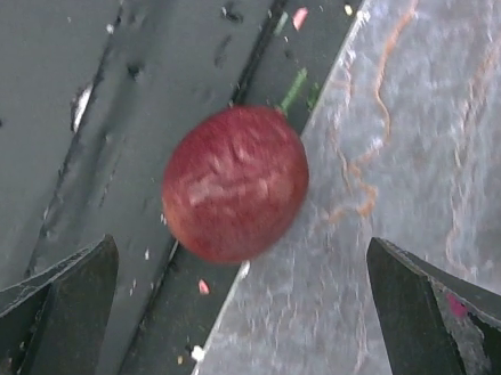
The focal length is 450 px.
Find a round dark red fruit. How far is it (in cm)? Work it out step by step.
Location: (234, 185)
Edges: (169, 227), (302, 143)
Size in the image = sqrt((302 - 169)**2 + (227 - 143)**2) = 157 px
True size ~ 6.2 cm
Depth = focal length * true size / size in the image = 450 * 6.2 / 157 = 17.8 cm
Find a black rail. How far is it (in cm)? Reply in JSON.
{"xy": [113, 89], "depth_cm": 20.0}
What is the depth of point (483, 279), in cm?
21.4
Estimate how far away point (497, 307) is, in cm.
9.0
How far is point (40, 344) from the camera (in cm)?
9.5
